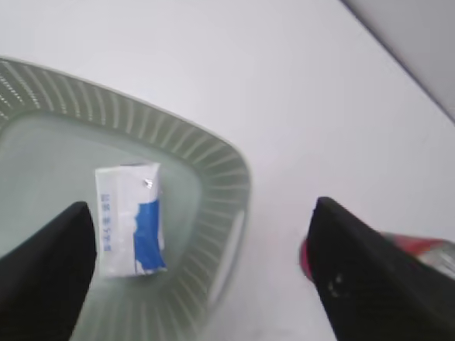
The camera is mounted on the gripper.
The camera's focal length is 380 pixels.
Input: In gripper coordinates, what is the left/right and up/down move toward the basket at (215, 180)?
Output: Right: 1.2 centimetres / down: 8.5 centimetres
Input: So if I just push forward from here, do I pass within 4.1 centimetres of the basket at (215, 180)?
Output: No
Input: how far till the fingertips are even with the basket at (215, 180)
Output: 18.5 centimetres
